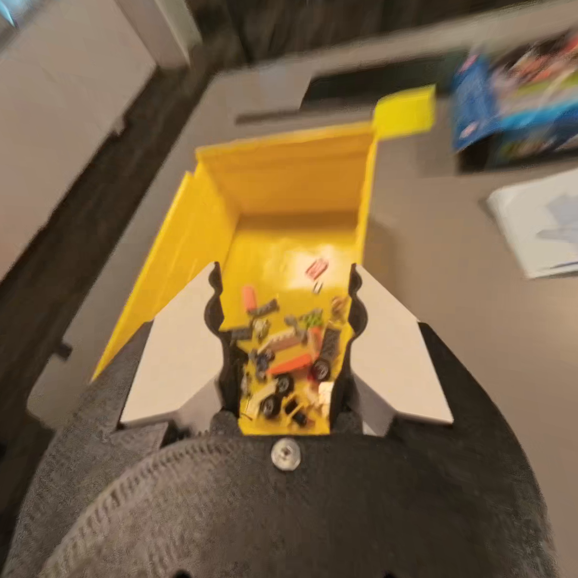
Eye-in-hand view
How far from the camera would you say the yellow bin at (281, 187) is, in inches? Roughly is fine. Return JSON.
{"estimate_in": 12}
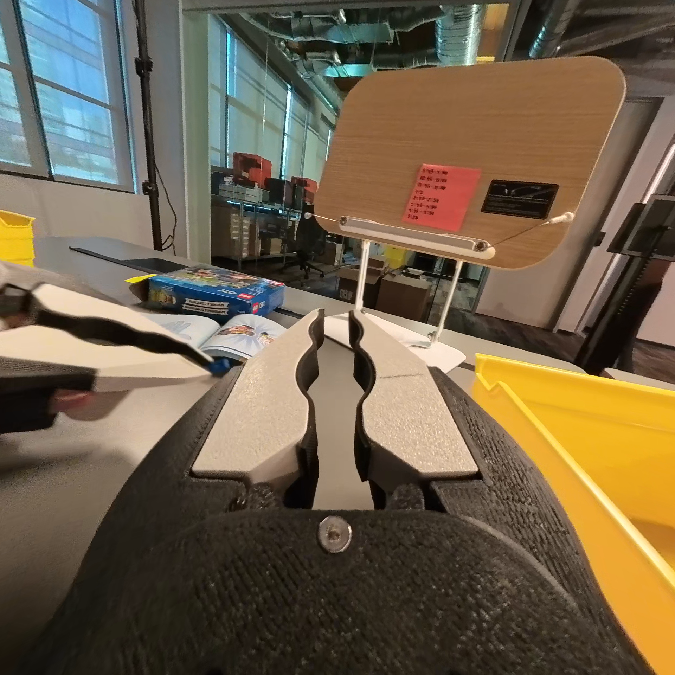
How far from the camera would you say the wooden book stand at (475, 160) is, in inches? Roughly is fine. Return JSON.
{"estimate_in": 14}
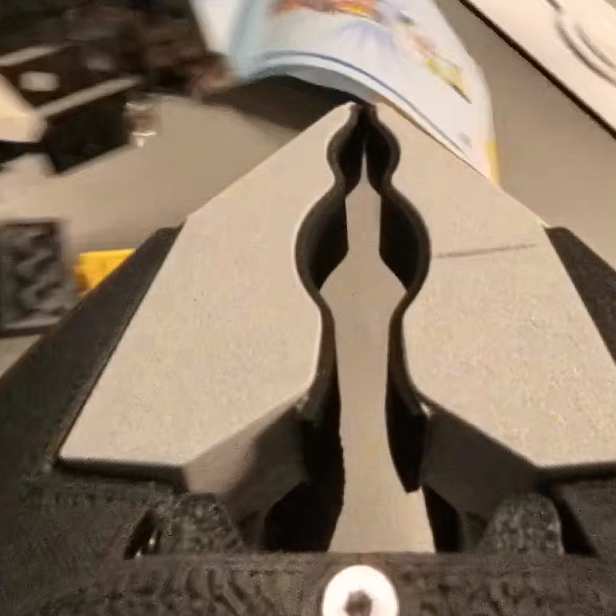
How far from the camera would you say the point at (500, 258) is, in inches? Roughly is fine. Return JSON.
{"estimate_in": 4}
